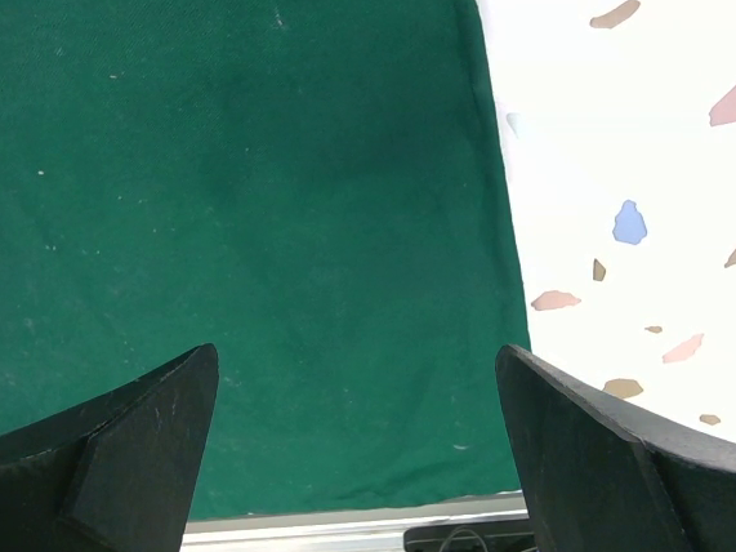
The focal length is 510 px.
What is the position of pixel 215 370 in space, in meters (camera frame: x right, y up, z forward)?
(-0.045, -0.028, 0.147)

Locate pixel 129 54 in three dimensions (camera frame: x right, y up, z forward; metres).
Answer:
(-0.077, 0.071, 0.164)

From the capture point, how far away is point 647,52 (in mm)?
162

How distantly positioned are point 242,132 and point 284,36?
0.115ft

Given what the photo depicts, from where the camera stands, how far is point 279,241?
204mm

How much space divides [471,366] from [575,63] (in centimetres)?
13.9

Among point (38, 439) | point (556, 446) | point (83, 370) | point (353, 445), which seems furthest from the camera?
point (353, 445)

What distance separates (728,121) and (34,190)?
0.253 meters

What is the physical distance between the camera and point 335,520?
1.133 feet

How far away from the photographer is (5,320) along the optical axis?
231 mm

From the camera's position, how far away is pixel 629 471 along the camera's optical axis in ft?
0.248

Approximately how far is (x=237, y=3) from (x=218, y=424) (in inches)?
8.10

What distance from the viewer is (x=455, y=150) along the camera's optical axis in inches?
7.09

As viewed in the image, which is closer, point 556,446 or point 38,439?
point 38,439

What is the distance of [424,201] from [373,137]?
31 mm

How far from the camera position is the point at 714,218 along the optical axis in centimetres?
19.6

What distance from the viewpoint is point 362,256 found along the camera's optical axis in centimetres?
20.7

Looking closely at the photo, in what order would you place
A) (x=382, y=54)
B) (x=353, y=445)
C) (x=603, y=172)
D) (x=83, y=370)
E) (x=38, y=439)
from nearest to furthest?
(x=38, y=439) → (x=382, y=54) → (x=603, y=172) → (x=83, y=370) → (x=353, y=445)

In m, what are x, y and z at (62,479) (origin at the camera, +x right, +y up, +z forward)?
(-0.044, -0.029, 0.070)

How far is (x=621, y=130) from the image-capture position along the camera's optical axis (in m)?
0.177

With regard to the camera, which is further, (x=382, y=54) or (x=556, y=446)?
(x=382, y=54)

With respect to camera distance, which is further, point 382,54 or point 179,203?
point 179,203

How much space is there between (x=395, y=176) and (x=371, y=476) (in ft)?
0.630
